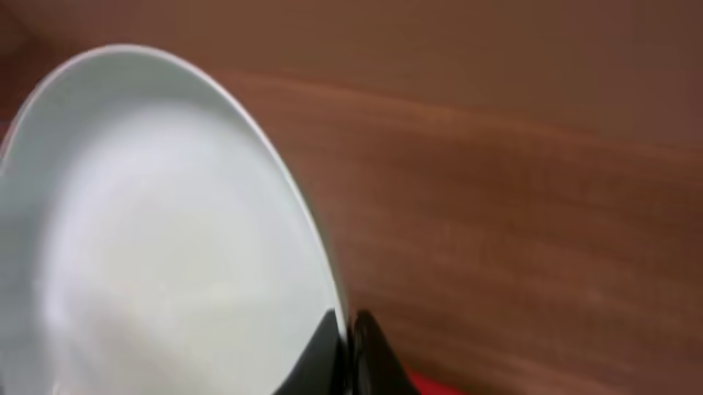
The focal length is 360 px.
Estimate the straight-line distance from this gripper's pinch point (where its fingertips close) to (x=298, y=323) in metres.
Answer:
0.02

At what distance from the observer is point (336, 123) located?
39.2 centimetres

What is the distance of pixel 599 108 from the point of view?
0.33 m

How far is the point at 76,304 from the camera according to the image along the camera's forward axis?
146 millimetres

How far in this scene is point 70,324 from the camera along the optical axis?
0.15 meters

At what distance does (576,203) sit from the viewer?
315 millimetres

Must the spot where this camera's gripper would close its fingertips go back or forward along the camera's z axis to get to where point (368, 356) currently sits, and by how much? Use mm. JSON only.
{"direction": "back", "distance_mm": 28}

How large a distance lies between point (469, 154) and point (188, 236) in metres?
0.29

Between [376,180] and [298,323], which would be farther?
[376,180]

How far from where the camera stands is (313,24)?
0.36 meters

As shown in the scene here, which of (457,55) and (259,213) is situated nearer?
(259,213)

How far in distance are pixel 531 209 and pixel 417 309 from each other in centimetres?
13.9

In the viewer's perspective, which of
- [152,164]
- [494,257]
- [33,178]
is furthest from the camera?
[494,257]

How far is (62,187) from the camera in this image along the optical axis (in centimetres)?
14.7

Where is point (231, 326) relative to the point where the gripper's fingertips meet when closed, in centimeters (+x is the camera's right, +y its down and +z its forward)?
(-3.9, 0.9, 2.4)

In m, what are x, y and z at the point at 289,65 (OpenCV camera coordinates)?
(-0.069, -0.155, 0.420)

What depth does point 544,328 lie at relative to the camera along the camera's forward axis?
0.858ft

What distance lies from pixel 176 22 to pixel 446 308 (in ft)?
1.43

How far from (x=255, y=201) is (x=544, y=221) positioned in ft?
0.92

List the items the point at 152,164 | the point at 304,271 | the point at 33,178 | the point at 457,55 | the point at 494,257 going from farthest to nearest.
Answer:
the point at 457,55
the point at 494,257
the point at 33,178
the point at 152,164
the point at 304,271

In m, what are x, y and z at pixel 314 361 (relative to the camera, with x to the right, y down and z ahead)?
(-0.006, 0.030, 0.065)

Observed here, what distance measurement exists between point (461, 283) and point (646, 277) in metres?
0.14

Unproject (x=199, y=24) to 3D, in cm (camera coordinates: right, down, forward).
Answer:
(-17.4, -20.1, 41.4)

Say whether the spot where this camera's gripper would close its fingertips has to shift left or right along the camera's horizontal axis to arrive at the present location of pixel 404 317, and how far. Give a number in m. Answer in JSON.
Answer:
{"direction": "right", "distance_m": 0.044}

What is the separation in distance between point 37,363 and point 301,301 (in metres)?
0.13

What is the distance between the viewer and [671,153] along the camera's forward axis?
334mm

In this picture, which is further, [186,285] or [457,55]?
[457,55]
